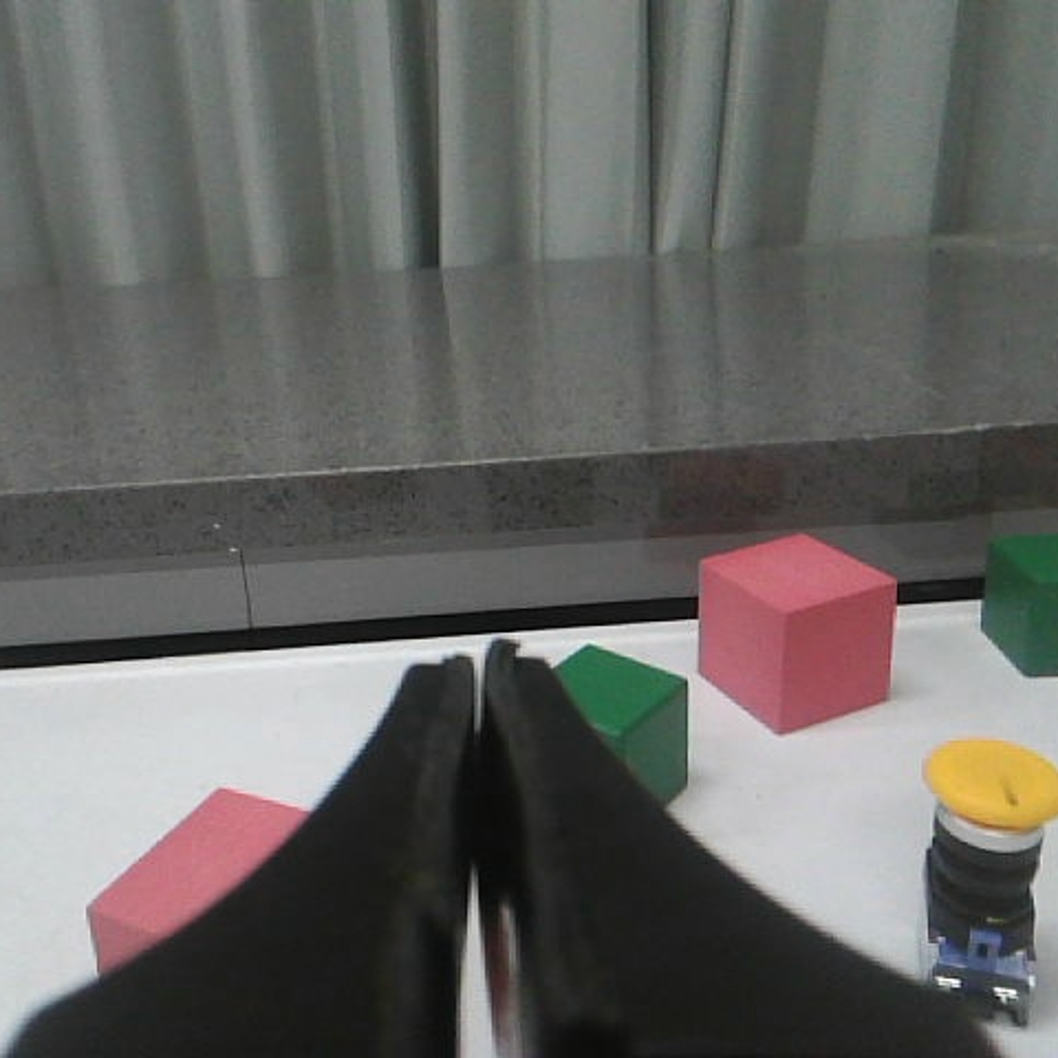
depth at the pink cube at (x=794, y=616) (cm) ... 44.8
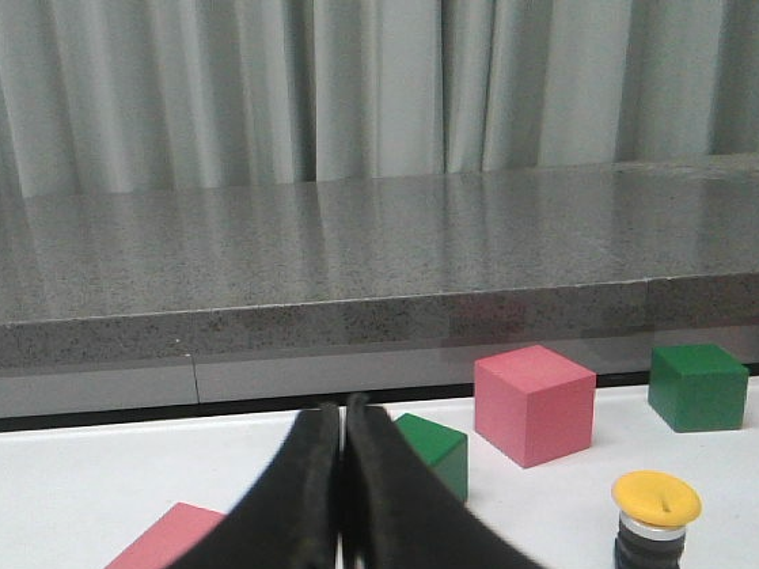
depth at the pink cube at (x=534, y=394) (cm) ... 44.8
